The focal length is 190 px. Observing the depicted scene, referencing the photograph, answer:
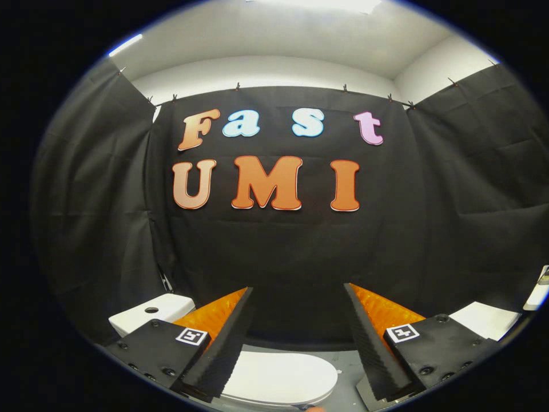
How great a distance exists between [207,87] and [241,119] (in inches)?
31.68

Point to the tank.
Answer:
[154, 313]

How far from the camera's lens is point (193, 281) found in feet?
3.50

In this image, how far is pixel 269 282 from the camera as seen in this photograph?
0.97m

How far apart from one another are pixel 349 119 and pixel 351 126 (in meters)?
0.08

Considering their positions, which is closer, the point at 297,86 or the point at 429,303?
the point at 429,303

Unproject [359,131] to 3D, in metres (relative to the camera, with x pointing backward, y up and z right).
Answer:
(-1.088, 0.589, 0.556)

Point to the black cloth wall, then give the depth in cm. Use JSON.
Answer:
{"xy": [294, 257], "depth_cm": 96.2}

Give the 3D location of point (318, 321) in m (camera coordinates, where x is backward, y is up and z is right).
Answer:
(-0.909, -0.807, 0.240)

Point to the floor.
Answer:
(348, 366)

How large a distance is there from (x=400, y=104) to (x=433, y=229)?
1.29 metres

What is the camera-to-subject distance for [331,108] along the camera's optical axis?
1147mm

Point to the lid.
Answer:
(283, 378)

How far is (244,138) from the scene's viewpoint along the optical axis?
1118mm

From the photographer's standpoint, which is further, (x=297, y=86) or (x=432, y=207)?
(x=297, y=86)

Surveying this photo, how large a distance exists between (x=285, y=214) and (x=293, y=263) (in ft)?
1.00

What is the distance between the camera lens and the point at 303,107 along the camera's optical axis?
1.16 meters

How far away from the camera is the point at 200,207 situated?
1073mm

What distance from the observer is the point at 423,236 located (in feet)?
2.90

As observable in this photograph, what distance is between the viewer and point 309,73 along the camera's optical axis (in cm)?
139.7
